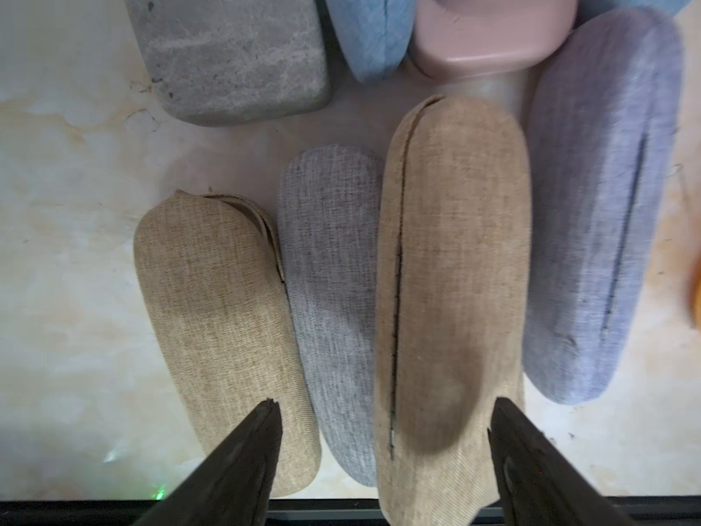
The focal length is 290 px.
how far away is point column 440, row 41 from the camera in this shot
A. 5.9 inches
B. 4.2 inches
B.
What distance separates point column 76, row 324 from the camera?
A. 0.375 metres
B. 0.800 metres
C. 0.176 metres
C.
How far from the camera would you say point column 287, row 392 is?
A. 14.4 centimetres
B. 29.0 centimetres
A.
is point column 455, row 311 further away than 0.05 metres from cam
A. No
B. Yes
B.
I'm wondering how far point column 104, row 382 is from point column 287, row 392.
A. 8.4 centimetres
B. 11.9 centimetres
B.
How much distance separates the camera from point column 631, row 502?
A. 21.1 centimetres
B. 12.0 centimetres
A.
